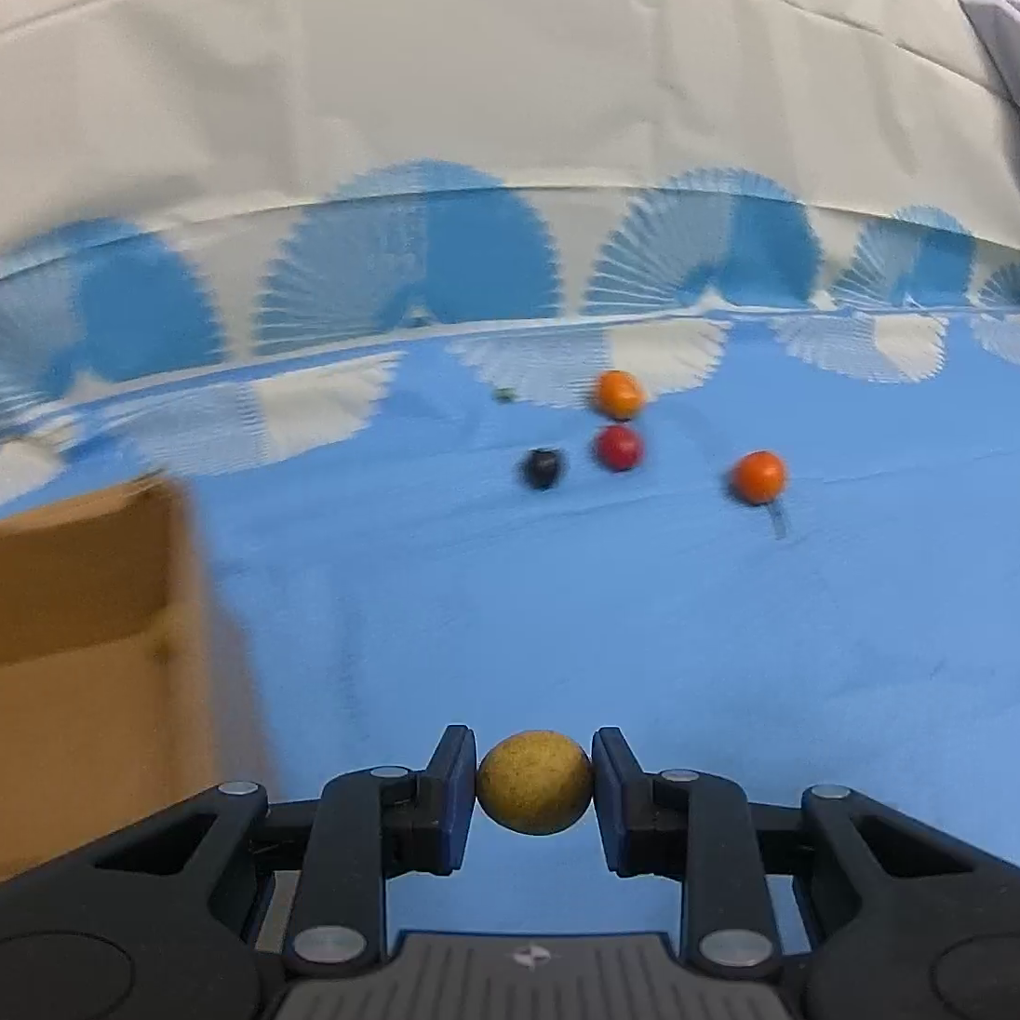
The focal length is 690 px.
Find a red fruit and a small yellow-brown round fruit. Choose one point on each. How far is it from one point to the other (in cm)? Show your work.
Red fruit: at (618, 447), depth ≈ 48.1 cm
Small yellow-brown round fruit: at (535, 786), depth ≈ 12.8 cm
Gap across the image ≈ 14.3 cm
Depth gap = 48.1 - 12.8 = 35.3 cm
Straight-line distance = sqrt(gap across the image^2 + depth gap^2) = sqrt(14.3^2 + 35.3^2) = 38.1 cm
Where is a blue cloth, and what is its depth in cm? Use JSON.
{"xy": [743, 662], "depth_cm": 39.0}
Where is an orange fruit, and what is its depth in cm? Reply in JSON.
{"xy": [618, 393], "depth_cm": 51.0}
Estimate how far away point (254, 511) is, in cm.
45.2
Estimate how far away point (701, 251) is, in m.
0.606
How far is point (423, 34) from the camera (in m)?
0.418
